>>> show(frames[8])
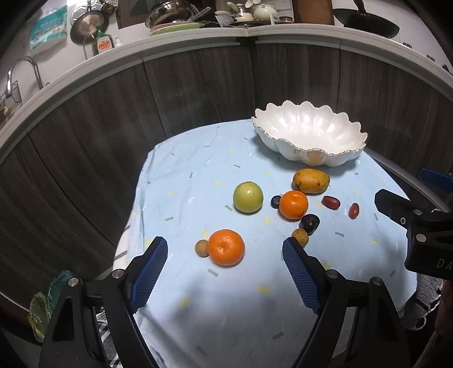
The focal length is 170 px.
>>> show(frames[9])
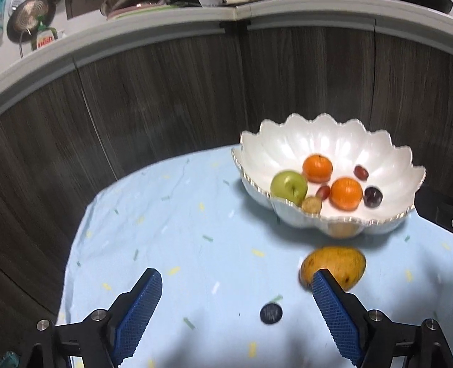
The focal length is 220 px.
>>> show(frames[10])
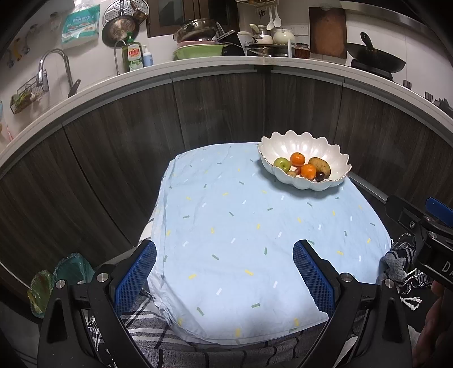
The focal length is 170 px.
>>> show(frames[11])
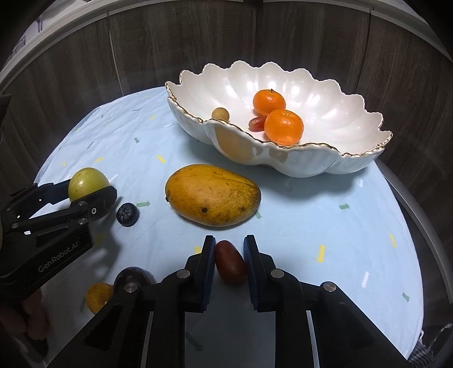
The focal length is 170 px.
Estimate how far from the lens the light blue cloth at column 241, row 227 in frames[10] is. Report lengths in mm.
362
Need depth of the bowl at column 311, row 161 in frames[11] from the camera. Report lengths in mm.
104
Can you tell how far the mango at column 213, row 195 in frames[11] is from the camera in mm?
119
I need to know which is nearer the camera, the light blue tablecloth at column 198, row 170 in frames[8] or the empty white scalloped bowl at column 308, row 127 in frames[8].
light blue tablecloth
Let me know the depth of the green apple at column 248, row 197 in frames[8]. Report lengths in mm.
255
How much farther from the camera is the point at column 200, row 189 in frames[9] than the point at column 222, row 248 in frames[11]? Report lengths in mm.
240
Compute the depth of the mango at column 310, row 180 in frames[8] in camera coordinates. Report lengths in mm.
267
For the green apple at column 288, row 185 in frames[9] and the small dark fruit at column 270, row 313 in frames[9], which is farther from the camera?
green apple
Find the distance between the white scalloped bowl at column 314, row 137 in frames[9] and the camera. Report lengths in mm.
386
